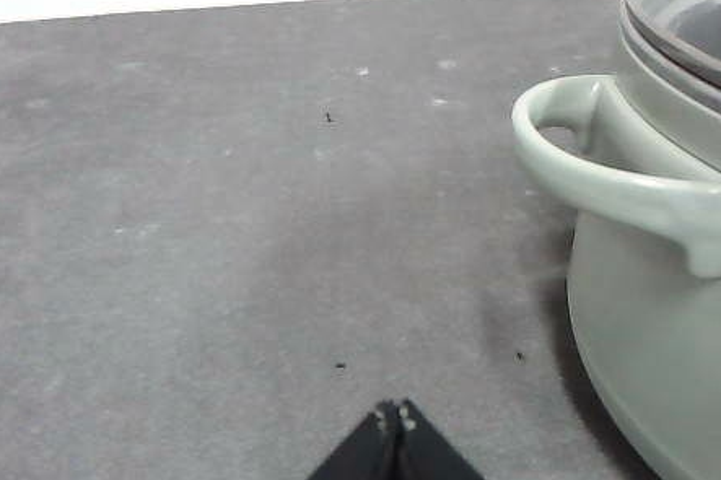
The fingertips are 4.2 inches off the table.
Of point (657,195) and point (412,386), point (657,195) is higher.
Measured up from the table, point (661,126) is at 4.9 inches.
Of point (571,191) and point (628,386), point (628,386) is lower.
